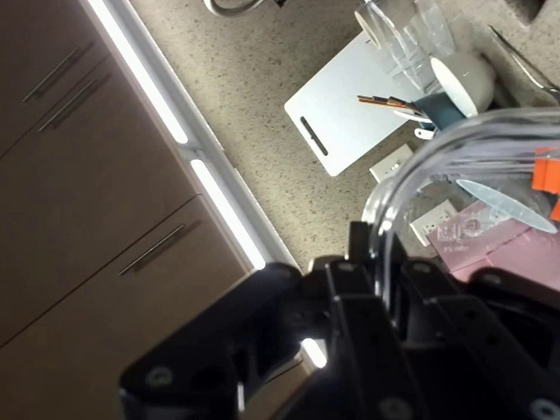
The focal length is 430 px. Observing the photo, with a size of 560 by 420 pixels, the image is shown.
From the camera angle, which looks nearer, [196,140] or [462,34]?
[462,34]

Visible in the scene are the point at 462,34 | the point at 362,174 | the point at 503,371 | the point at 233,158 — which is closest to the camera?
the point at 503,371

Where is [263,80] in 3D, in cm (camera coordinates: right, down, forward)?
(-4.5, -35.8, 118.1)

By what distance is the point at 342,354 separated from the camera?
0.089 m

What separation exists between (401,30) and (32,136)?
33.15 inches

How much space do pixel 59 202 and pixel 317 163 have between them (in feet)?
2.068

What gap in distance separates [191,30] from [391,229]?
1253 millimetres

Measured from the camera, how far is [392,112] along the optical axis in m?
1.025

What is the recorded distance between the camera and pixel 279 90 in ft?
3.834

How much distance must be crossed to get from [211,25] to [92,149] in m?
0.516

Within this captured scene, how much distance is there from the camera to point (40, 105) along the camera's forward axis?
0.996 meters

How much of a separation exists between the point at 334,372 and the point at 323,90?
41.45 inches

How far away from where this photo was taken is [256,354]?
105 millimetres

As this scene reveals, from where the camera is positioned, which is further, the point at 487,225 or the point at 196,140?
the point at 196,140

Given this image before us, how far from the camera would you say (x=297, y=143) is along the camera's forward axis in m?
1.161

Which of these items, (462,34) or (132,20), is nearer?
(462,34)

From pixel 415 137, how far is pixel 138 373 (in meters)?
1.056

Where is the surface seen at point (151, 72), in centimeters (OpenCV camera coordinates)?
(-33.1, -35.7, 111.9)

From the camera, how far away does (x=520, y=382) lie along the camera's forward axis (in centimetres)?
7.3

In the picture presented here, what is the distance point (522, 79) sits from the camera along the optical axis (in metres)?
0.567

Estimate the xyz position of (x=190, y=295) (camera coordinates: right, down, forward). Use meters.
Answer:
(-0.189, 0.181, 0.914)

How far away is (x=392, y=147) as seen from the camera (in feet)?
3.529

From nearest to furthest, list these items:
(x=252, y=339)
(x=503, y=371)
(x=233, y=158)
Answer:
(x=503, y=371) < (x=252, y=339) < (x=233, y=158)
